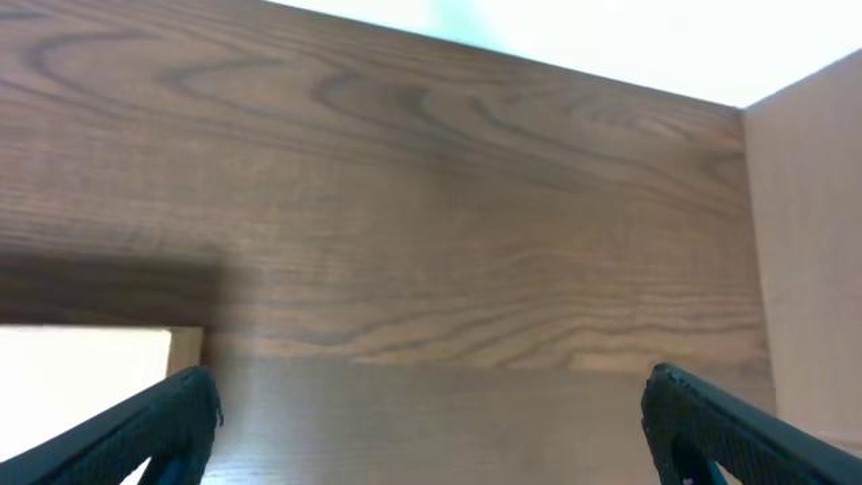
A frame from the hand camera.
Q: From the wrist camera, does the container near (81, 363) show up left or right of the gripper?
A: left
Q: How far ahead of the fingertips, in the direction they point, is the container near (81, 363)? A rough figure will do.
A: 13 centimetres
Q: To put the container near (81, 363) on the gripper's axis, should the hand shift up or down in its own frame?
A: down
